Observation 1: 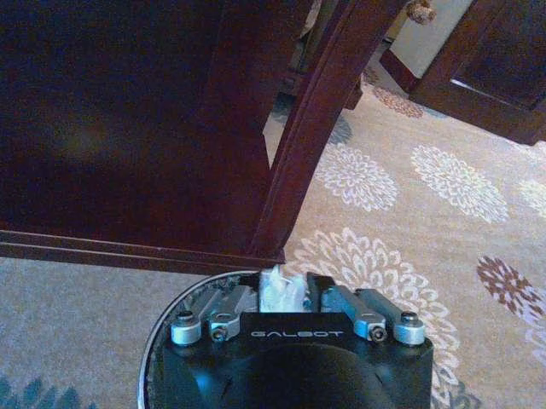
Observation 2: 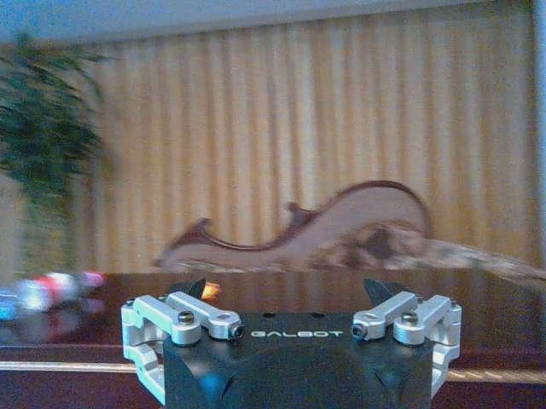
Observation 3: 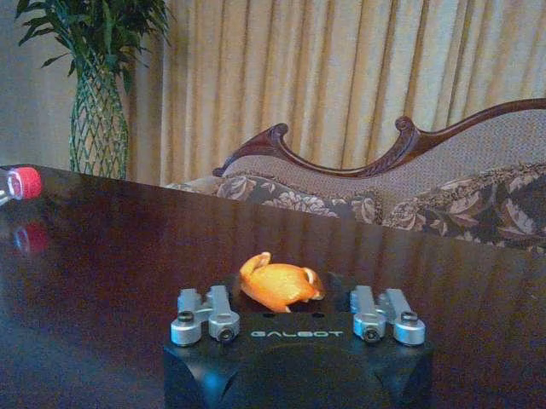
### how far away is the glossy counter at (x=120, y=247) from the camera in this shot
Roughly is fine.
roughly 0.29 m

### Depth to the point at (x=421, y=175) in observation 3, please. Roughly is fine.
roughly 1.42 m

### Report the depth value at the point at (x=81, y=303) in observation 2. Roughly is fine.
roughly 0.67 m

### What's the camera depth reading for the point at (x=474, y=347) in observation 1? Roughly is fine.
roughly 0.79 m

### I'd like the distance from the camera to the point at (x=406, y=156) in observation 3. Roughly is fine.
roughly 1.48 m

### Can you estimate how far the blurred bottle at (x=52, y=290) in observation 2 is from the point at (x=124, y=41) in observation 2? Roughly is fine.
roughly 2.70 m

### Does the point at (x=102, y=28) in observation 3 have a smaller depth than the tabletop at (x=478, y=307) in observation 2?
no

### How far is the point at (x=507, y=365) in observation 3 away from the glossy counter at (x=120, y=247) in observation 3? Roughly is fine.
roughly 0.28 m

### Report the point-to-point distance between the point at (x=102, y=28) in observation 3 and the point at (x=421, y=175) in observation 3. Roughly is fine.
roughly 1.69 m

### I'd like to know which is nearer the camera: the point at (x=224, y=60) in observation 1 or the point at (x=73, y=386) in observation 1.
the point at (x=73, y=386) in observation 1

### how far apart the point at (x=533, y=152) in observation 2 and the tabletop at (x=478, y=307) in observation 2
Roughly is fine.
roughly 2.47 m

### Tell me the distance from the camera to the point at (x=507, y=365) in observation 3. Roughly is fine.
roughly 0.18 m

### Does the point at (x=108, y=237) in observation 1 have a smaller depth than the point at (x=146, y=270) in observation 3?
no

